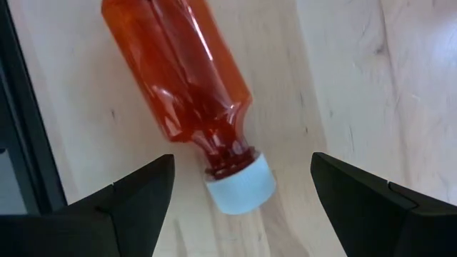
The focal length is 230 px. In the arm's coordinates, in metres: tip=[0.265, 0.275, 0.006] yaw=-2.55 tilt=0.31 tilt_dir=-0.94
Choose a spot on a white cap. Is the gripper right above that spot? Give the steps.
White cap: at (243, 190)
Spot straight below the gripper: (249, 166)
Offset right in the picture ≈ -0.003 m
Offset up in the picture ≈ -0.009 m
Picture right, in the arm's axes = (cos(yaw), sin(yaw)) = (cos(-2.55), sin(-2.55)) = (-0.830, -0.558)
Picture up, in the arm's axes = (-sin(yaw), cos(yaw)) = (0.558, -0.830)
Move = offset right · picture right + offset up · picture up = -0.003 · (-0.830, -0.558) + (-0.009) · (0.558, -0.830) = (-0.003, 0.009) m
New position = tip + move = (0.265, 0.275) + (-0.003, 0.009) = (0.262, 0.284) m
Distance to move = √((-0.003)² + 0.009²) = 0.009 m
Lined up (within 0.02 m)? 0.009 < 0.02, so yes
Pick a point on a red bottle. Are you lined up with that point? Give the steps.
Red bottle: at (164, 29)
Spot straight below the gripper: (249, 166)
Offset right in the picture ≈ -0.034 m
Offset up in the picture ≈ 0.057 m
Picture right, in the arm's axes = (cos(yaw), sin(yaw)) = (cos(-2.55), sin(-2.55)) = (-0.830, -0.558)
Picture up, in the arm's axes = (-sin(yaw), cos(yaw)) = (0.558, -0.830)
Move = offset right · picture right + offset up · picture up = -0.034 · (-0.830, -0.558) + 0.057 · (0.558, -0.830) = (0.060, -0.028) m
New position = tip + move = (0.265, 0.275) + (0.060, -0.028) = (0.325, 0.247) m
Distance to move = √(0.060² + (-0.028)²) = 0.066 m
Lined up (within 0.02 m)? 0.066 ≥ 0.02, so no
